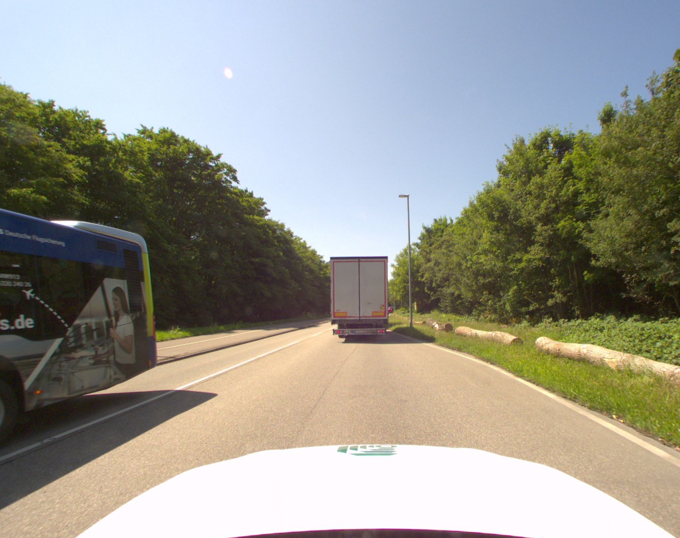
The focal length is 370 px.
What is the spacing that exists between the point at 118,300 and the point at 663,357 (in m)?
10.2

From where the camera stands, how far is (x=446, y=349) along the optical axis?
494 inches

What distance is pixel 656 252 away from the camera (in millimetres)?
11723

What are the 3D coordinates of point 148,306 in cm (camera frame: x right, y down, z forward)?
(-374, 75, 743)

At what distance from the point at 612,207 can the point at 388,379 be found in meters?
10.3

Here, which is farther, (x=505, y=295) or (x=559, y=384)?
(x=505, y=295)

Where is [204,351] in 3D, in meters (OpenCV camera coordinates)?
(-5.55, 3.42, 15.34)

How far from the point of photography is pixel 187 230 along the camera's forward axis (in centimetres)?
3662

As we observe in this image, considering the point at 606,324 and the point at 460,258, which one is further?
the point at 460,258

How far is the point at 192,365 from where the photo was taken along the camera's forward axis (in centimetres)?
1145

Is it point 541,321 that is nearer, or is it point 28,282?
point 28,282

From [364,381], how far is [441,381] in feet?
5.03

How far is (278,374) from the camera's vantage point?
337 inches

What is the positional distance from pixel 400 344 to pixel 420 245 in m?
42.4

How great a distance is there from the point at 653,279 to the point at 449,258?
22.9 metres

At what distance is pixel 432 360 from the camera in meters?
10.0

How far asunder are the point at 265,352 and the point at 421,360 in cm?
592

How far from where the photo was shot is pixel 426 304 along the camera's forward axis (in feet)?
186

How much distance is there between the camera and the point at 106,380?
6.12 metres

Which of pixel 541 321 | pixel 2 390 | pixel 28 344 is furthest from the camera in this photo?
pixel 541 321

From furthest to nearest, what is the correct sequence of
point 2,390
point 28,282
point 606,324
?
1. point 606,324
2. point 28,282
3. point 2,390

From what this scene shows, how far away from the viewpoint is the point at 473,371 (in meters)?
8.09

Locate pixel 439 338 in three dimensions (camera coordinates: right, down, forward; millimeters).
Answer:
(4345, 2975, 15503)
